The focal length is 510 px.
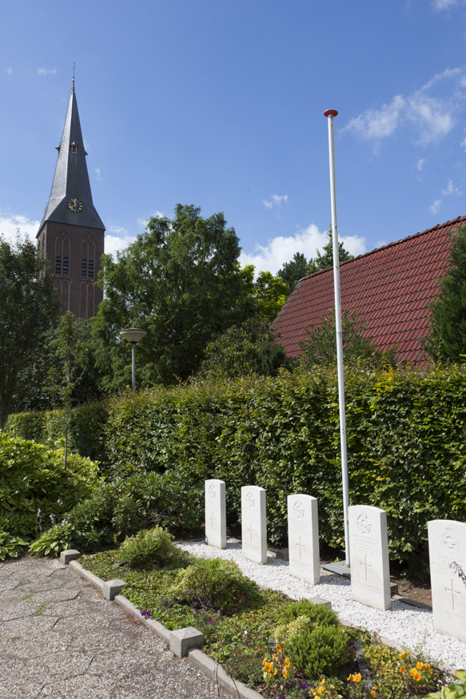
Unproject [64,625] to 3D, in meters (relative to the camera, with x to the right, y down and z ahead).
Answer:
(-1.54, 2.52, 4.64)

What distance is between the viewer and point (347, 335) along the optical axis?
10.2 m

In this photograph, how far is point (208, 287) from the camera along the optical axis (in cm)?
1964

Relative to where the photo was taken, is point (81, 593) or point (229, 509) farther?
point (229, 509)

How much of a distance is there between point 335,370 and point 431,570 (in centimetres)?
305

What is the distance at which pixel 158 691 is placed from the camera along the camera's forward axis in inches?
135

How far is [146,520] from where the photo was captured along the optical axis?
794 cm

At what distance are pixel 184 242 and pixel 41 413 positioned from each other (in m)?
8.23

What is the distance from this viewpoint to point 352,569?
5122mm

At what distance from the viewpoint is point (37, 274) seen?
1739 centimetres

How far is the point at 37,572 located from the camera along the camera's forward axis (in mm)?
6454

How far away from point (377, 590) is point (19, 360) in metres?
15.1

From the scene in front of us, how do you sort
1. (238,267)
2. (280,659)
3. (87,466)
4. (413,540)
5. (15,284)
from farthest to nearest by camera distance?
(238,267) → (15,284) → (87,466) → (413,540) → (280,659)

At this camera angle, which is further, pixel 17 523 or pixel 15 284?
pixel 15 284

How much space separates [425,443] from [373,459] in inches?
27.5

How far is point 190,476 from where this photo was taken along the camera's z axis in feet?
28.6

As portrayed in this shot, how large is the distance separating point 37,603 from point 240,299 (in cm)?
1597

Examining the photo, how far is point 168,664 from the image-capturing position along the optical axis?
3.81 metres

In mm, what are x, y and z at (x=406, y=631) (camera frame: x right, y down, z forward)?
(1483, 2409, 4298)

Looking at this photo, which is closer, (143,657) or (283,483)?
(143,657)

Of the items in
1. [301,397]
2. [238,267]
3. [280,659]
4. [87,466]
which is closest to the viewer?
[280,659]

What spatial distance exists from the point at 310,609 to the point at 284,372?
3.77 meters

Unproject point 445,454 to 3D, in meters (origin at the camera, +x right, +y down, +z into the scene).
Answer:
(2.21, 1.09, 5.22)
